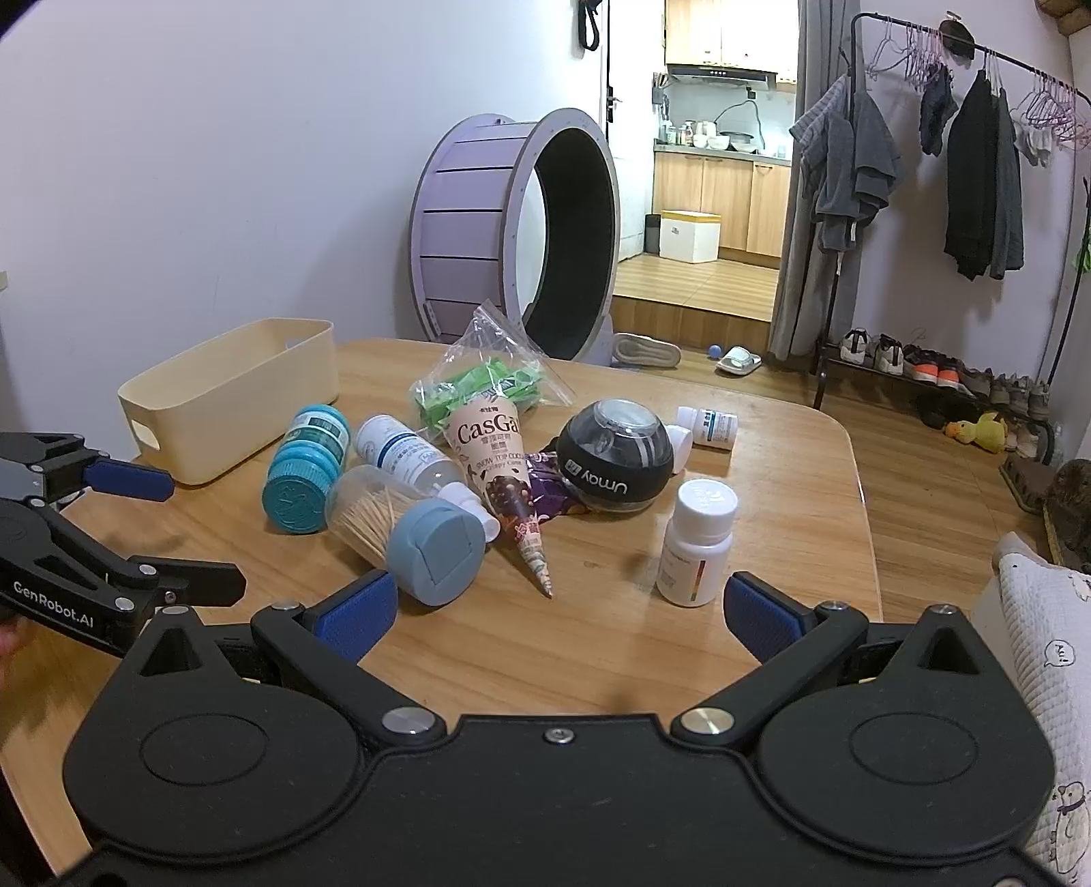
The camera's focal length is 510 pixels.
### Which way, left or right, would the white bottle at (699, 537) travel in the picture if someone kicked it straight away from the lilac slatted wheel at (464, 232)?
right

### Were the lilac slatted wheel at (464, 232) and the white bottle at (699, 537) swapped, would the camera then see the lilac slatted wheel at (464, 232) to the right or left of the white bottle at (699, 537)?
right

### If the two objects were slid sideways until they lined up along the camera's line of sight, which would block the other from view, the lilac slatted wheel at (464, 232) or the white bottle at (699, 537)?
the white bottle

